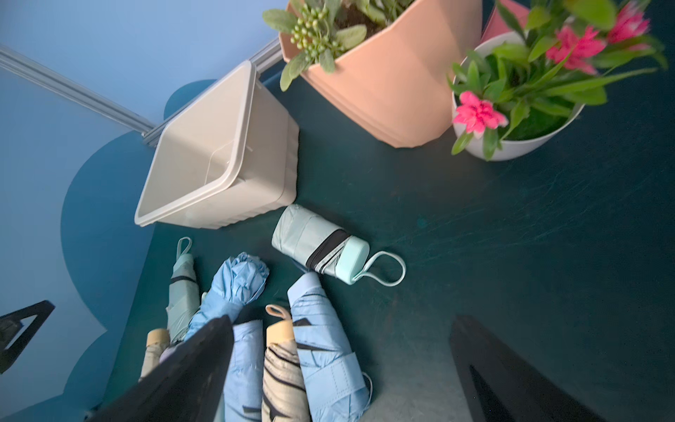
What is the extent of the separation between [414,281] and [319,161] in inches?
9.72

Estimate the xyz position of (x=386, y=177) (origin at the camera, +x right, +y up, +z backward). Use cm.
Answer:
(7.1, 3.1, -34.3)

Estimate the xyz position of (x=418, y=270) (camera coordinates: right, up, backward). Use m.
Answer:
(0.096, -0.077, -0.279)

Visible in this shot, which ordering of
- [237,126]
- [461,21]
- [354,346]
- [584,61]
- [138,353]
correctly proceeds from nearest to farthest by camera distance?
[584,61], [461,21], [354,346], [237,126], [138,353]

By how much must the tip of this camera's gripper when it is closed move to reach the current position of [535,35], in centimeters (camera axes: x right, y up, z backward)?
(12.4, 14.7, -5.3)

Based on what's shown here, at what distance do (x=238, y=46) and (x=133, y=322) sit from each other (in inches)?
27.48

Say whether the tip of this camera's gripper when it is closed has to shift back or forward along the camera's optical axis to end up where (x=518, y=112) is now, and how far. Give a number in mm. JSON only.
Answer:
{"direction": "forward", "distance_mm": 54}

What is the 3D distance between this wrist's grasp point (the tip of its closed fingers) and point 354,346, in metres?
0.230

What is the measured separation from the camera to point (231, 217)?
0.458m

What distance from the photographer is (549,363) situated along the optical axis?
199 millimetres

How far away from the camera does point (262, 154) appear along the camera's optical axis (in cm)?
36.2

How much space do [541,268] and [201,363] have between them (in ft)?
0.905

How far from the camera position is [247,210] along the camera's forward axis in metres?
0.431

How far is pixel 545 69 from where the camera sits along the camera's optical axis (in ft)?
0.504

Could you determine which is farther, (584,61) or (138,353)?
(138,353)

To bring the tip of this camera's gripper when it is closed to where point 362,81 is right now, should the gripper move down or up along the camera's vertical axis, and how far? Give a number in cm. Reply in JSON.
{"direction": "up", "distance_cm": 14.8}

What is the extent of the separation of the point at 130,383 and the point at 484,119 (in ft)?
2.661

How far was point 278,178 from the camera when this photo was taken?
391 mm

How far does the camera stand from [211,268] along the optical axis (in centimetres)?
50.5

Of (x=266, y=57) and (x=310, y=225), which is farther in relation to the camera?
(x=266, y=57)

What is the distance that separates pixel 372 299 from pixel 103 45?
739 millimetres

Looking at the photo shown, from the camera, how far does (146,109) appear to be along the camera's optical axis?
68.5 cm

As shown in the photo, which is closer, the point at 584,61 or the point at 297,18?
the point at 584,61

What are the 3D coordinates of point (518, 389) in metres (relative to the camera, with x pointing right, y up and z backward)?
(0.049, -0.048, -0.064)

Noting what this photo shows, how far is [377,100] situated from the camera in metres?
0.231

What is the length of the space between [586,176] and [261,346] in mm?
438

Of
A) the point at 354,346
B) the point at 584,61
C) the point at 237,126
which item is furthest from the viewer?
the point at 237,126
